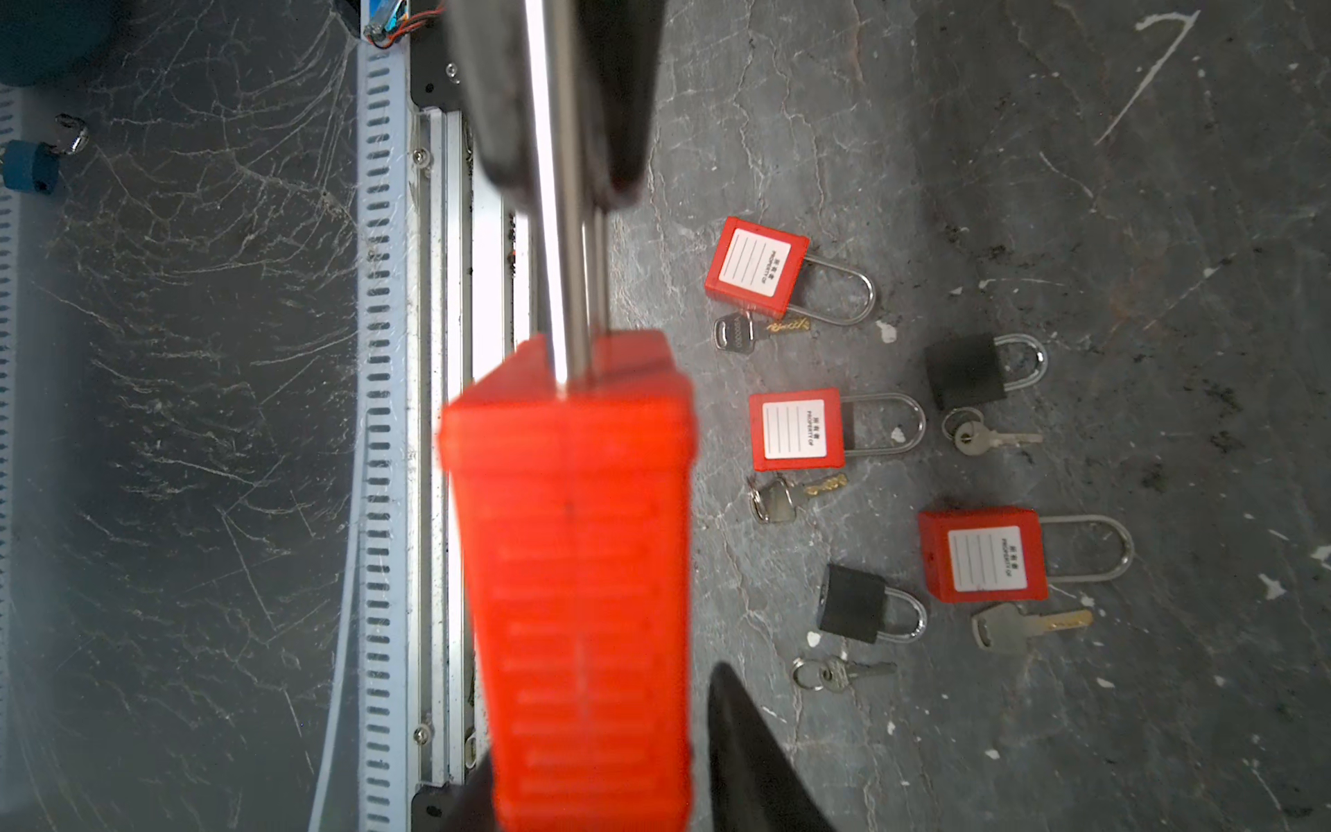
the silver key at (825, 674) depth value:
10 inches
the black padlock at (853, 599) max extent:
2 inches
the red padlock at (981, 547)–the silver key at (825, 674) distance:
4 inches
